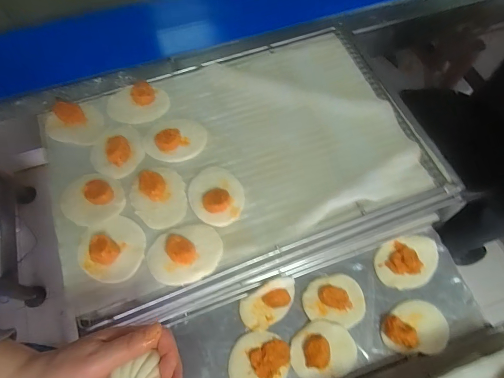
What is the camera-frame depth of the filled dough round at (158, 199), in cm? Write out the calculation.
Edges: (158, 167), (158, 230)
Actual size across the view: about 9.7 cm
Size in the image = 230 - 167 = 63 px
Focal length: about 340 px
Depth = focal length * actual size / size in the image = 340 * 9.7 / 63 = 52.3 cm
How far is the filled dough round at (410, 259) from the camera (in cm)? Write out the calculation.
Edges: (373, 263), (438, 263)
Actual size across the view: about 11.3 cm
Size in the image = 438 - 373 = 65 px
Depth = focal length * actual size / size in the image = 340 * 11.3 / 65 = 59.1 cm
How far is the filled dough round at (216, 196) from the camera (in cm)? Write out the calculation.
Edges: (216, 166), (216, 227)
Actual size across the view: about 9.4 cm
Size in the image = 227 - 166 = 61 px
Depth = focal length * actual size / size in the image = 340 * 9.4 / 61 = 52.4 cm
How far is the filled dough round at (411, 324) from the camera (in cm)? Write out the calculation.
Edges: (380, 328), (449, 328)
Actual size across the view: about 11.1 cm
Size in the image = 449 - 380 = 69 px
Depth = focal length * actual size / size in the image = 340 * 11.1 / 69 = 54.7 cm
